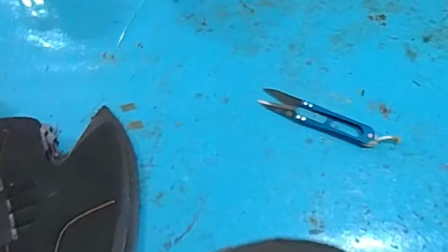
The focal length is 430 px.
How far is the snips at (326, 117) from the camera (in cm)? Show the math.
Endpoints: (263, 91), (395, 143)
Actual span ≈ 12.8 cm
Apparent span = sqrt((395 - 263)^2 + (143 - 91)^2) = 142 px
Depth = focal length * actual span / apparent span = 430 * 12.8 / 142 = 38.8 cm
